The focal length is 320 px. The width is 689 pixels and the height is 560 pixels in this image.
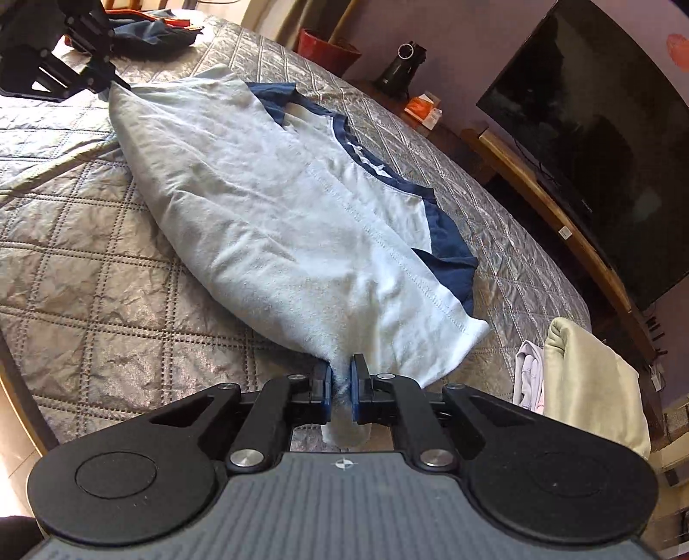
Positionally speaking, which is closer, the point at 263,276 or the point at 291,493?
the point at 291,493

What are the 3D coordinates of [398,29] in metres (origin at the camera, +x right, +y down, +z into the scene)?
(0.250, -1.183, 1.100)

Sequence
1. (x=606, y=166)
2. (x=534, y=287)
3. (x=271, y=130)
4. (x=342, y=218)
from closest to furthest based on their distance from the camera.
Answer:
(x=342, y=218)
(x=271, y=130)
(x=534, y=287)
(x=606, y=166)

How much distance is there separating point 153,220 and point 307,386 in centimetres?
18.7

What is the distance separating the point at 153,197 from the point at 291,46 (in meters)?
1.332

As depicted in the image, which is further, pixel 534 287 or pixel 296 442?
pixel 534 287

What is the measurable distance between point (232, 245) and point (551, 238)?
1.105 meters

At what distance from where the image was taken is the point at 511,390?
278mm

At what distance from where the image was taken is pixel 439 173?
0.489 metres

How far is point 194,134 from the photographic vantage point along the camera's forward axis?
0.228 meters

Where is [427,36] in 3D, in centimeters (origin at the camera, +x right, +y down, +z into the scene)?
(37.3, -112.1, 106.7)

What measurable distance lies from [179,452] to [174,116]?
29.1cm

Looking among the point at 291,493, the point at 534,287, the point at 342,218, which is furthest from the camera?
the point at 534,287

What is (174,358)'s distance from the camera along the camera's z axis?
0.165 metres

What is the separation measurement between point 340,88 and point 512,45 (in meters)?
1.038

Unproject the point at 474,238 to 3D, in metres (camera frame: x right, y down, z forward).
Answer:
(0.179, -0.069, 0.412)

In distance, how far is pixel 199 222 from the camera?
162 millimetres

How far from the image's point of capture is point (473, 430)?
6.7cm

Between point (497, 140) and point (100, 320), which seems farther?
point (497, 140)

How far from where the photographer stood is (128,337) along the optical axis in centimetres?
15.6

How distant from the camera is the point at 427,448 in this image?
59 millimetres

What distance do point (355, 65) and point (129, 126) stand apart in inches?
57.99

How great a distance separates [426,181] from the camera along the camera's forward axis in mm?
448
